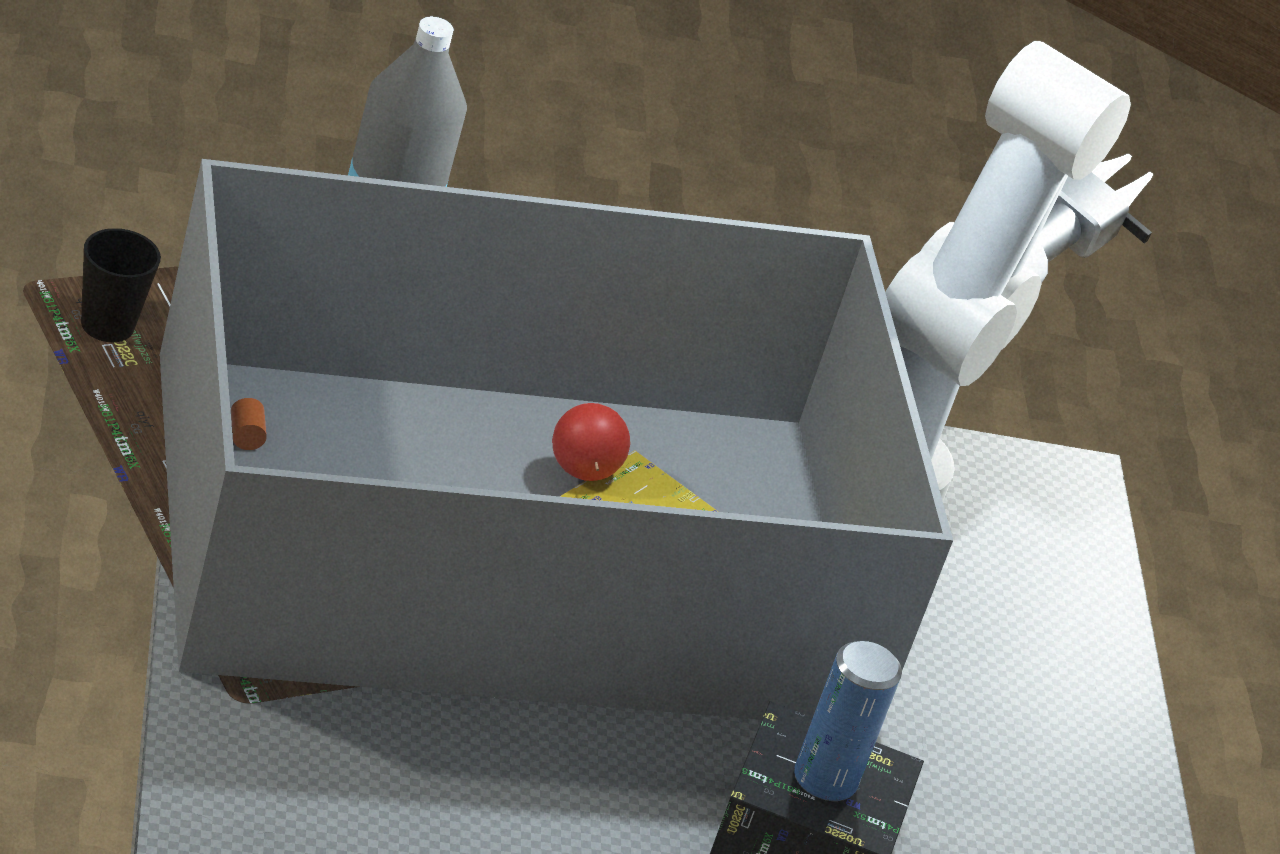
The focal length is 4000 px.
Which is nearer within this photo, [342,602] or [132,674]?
[342,602]

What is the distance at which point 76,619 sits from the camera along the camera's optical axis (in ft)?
15.146

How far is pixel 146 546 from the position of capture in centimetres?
473.9

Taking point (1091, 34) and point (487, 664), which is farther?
point (1091, 34)

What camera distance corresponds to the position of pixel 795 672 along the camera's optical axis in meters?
3.337

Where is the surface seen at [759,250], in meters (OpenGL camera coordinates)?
(0.106, 0.156, -3.541)

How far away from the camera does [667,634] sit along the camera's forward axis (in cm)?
328.8

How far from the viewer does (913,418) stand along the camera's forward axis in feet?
11.055

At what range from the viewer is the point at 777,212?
5.568 meters

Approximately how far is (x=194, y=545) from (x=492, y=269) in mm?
437

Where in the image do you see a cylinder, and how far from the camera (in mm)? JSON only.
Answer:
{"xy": [248, 424], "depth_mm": 3449}

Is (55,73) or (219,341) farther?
(55,73)

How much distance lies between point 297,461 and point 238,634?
0.931 ft

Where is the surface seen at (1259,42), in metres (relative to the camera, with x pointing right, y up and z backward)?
(0.936, 0.581, -6.041)

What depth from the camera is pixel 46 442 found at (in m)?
4.836

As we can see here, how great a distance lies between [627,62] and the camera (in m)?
5.760

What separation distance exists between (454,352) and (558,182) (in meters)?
1.942

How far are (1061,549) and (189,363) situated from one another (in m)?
0.830
